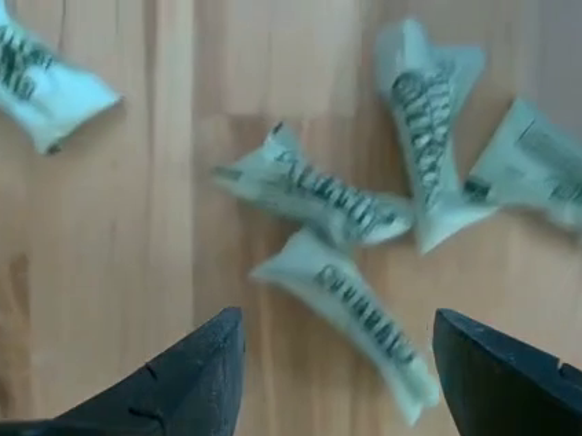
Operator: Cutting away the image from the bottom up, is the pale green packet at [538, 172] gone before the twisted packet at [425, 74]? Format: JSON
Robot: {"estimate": "yes"}
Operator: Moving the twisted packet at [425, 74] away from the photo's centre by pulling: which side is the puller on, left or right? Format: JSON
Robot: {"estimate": "right"}
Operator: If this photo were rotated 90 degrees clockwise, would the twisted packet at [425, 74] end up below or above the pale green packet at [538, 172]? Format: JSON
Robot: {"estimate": "above"}
